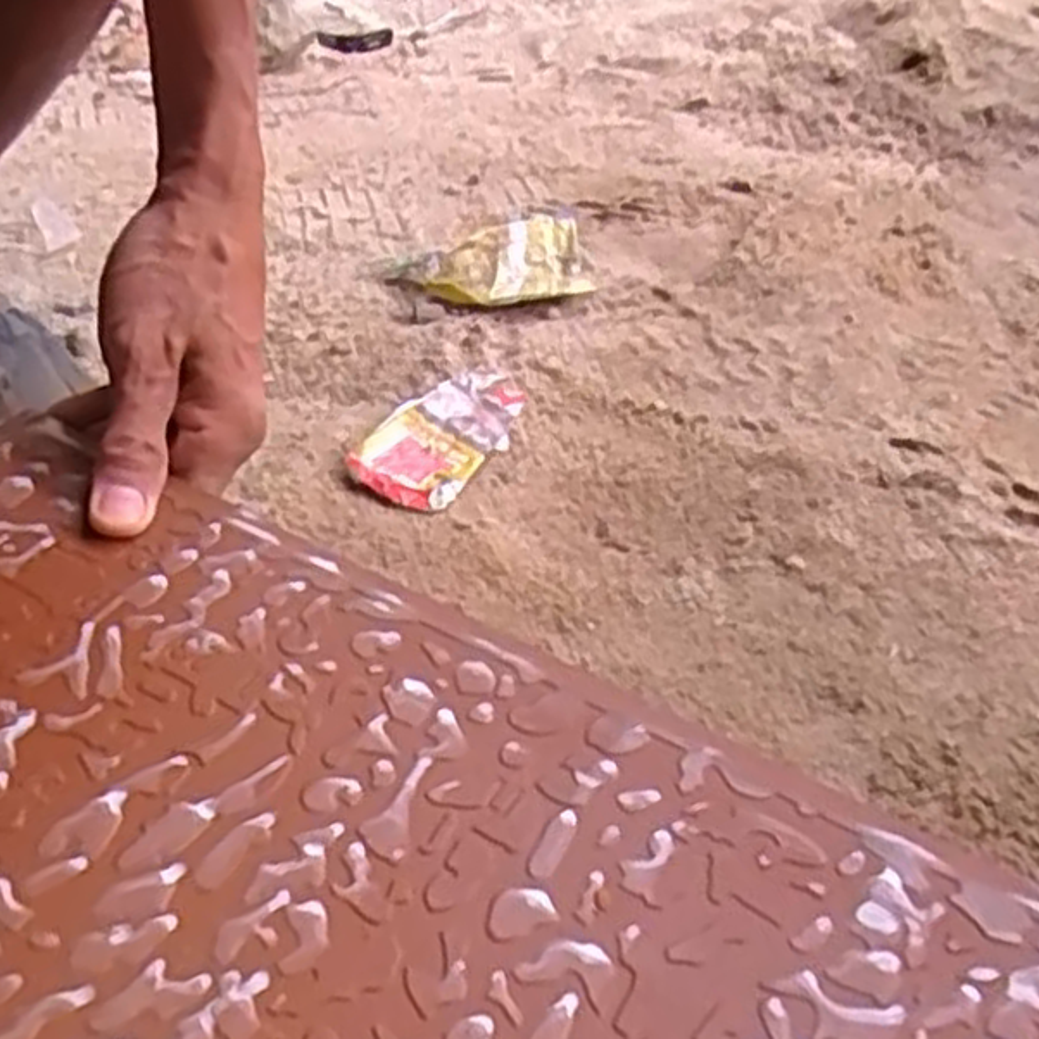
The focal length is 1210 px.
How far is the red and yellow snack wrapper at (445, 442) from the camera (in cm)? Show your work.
Endpoints: (375, 496), (510, 377)
Physical size: about 8.8 cm
Size in pixels = sqrt((510 - 375)^2 + (496 - 377)^2) = 180 px
Distance from the camera = focal length * physical size / size in pixels = 1210 * 8.8 / 180 = 59.2 cm
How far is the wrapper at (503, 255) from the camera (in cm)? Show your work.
Endpoints: (384, 279), (581, 246)
Physical size: about 12.0 cm
Size in pixels = sqrt((581 - 384)^2 + (279 - 246)^2) = 200 px
Distance from the camera = focal length * physical size / size in pixels = 1210 * 12.0 / 200 = 72.6 cm
